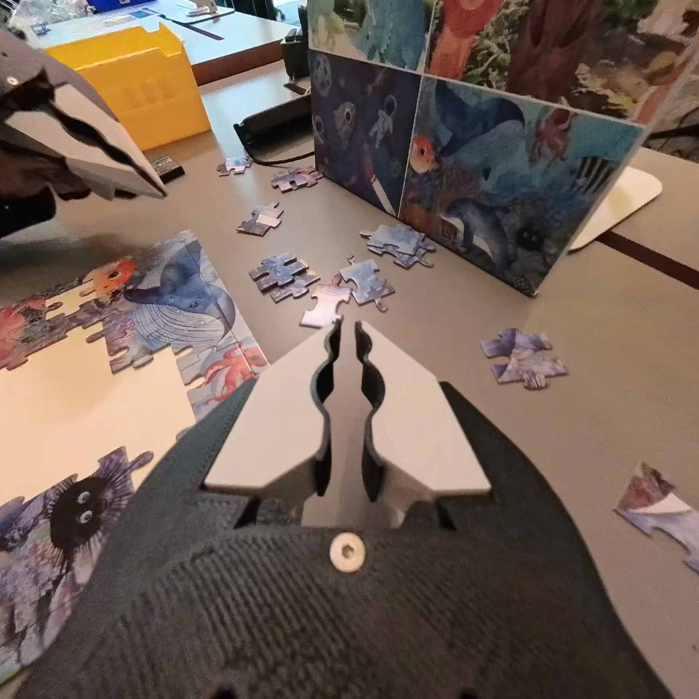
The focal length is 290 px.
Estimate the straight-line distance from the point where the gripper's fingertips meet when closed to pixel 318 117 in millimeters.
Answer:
300

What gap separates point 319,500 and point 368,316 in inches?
5.42

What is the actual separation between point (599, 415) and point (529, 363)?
4.8cm

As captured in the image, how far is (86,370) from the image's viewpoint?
235 millimetres

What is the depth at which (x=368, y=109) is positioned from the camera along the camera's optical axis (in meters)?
0.27

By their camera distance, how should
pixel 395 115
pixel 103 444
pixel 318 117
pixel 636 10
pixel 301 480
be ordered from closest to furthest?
pixel 301 480, pixel 636 10, pixel 103 444, pixel 395 115, pixel 318 117

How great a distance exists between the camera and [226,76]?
2.152 ft

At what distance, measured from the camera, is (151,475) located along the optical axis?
0.216 ft

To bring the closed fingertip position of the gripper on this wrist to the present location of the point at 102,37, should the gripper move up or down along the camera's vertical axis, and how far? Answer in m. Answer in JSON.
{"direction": "up", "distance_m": 0.502}

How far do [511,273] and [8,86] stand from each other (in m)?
0.41

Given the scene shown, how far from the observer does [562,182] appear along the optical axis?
0.596 ft

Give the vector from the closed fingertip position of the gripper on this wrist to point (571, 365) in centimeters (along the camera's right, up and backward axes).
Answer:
(15.0, -2.5, -4.5)

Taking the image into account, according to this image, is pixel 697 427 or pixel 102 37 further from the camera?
pixel 102 37

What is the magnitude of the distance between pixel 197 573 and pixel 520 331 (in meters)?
0.23

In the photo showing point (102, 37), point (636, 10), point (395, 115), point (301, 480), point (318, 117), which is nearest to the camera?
point (301, 480)

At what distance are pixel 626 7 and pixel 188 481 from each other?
25.5 centimetres

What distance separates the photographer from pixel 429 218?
0.893 ft

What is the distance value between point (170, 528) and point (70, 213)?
1.651 feet

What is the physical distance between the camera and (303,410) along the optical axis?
0.08 meters

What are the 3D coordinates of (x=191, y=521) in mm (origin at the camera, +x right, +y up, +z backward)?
(-31, -34, -58)

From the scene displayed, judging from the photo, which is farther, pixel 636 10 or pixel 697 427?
pixel 697 427

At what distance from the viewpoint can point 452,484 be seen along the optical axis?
0.211 ft

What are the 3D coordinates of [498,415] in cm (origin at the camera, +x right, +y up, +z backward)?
(9.4, -4.2, -18.5)

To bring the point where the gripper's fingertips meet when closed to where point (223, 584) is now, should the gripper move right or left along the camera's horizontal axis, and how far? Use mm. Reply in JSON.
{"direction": "left", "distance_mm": 20}

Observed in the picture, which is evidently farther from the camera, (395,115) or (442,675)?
(395,115)

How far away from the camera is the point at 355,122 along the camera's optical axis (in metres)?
0.29

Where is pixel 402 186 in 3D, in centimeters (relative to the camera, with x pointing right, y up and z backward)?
(5.0, 15.5, -28.0)
